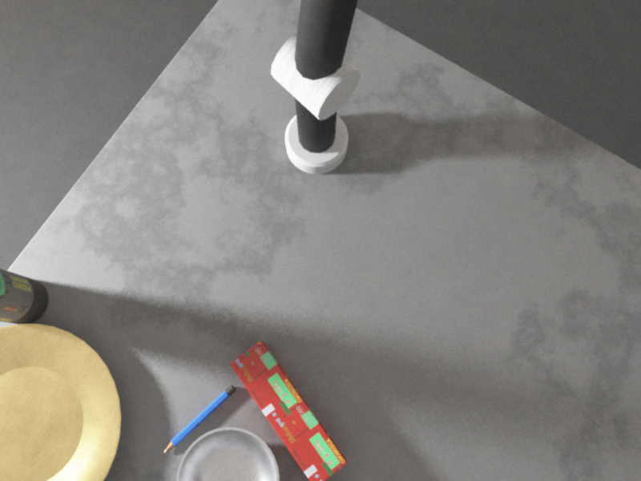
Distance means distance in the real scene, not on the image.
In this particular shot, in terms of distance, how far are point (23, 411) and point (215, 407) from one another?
239 millimetres

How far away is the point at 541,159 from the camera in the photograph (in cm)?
78.6

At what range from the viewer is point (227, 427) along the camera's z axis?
2.228 ft

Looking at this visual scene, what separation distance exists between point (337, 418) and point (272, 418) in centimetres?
8.6

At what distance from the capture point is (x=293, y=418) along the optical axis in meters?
0.674

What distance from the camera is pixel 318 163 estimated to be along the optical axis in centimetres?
74.8

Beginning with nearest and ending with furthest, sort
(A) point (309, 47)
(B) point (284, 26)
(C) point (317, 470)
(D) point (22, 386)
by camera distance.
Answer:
(A) point (309, 47) → (C) point (317, 470) → (D) point (22, 386) → (B) point (284, 26)

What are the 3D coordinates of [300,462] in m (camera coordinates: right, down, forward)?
(-0.024, 0.259, 0.663)

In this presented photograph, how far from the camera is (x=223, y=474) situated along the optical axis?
69.1cm

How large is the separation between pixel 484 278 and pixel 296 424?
0.305m

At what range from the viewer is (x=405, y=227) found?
0.764 m

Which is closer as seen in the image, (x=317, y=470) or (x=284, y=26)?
(x=317, y=470)

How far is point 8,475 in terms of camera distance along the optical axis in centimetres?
69.0

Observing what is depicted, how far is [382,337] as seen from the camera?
0.731 meters

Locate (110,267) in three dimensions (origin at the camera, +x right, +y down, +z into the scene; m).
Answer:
(-0.277, 0.035, 0.752)

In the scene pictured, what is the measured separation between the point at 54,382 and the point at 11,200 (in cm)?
88.5

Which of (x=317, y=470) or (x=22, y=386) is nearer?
(x=317, y=470)

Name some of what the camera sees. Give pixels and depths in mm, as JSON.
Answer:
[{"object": "pencil", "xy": [201, 418], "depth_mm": 701}]
